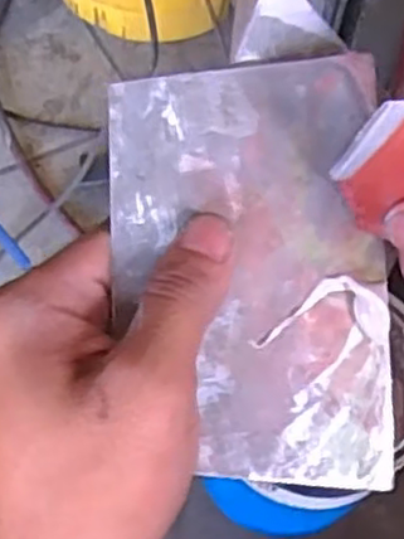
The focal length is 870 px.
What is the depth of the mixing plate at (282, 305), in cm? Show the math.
Edge pixels: (241, 65), (257, 481)
Actual size ~ 13.1 cm
Size in pixels = sqrt((257 - 241)**2 + (481 - 65)**2) = 416 px
Depth = focal length * actual size / size in pixels = 870 * 13.1 / 416 = 27.4 cm
